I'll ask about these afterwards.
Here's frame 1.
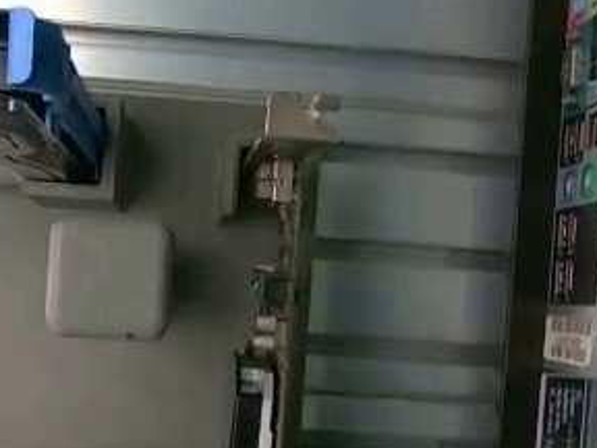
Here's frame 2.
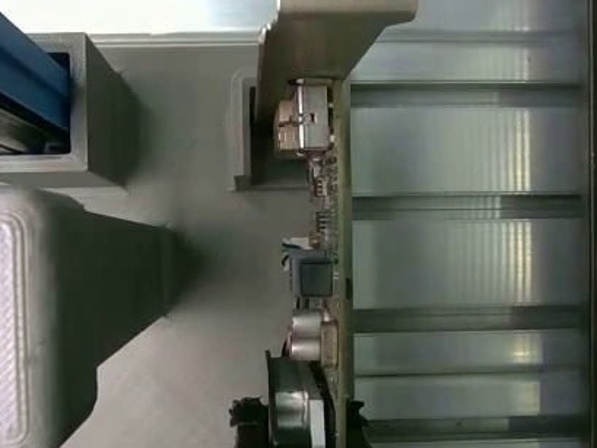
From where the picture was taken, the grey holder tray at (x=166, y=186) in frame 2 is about 19.4 cm away.
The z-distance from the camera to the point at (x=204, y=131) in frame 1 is 33.1 cm.
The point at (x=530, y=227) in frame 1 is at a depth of 33.3 cm.
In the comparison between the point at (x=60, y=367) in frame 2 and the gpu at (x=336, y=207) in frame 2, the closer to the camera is the point at (x=60, y=367) in frame 2.
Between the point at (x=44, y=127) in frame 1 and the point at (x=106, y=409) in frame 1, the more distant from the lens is the point at (x=106, y=409) in frame 1.
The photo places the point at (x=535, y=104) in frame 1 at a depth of 33.7 cm.
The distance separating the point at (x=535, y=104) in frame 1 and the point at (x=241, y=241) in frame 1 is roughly 12.7 cm.
